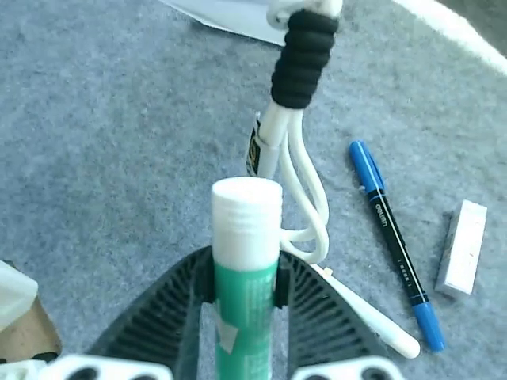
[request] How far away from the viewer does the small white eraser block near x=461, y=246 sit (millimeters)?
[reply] The depth is 213 millimeters.
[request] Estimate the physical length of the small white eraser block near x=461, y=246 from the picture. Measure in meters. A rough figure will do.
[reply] Probably 0.06 meters.
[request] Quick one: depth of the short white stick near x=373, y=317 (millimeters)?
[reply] About 200 millimeters from the camera.
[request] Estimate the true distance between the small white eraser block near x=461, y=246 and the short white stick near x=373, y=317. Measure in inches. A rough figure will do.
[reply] Best guess: 3 inches.
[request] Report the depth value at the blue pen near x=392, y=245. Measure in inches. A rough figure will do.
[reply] The blue pen near x=392, y=245 sits about 9 inches away.
